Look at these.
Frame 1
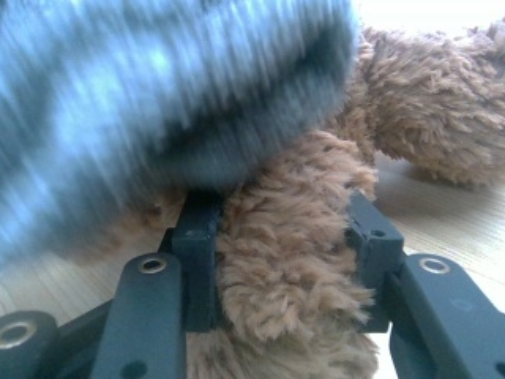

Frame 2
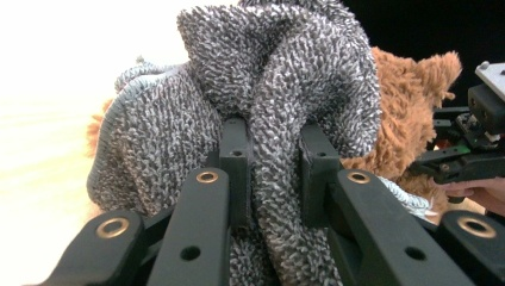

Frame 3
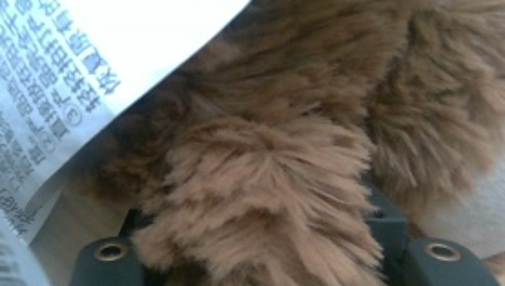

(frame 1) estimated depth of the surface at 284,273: 74mm
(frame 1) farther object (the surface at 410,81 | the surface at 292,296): the surface at 410,81
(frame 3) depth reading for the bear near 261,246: 69mm
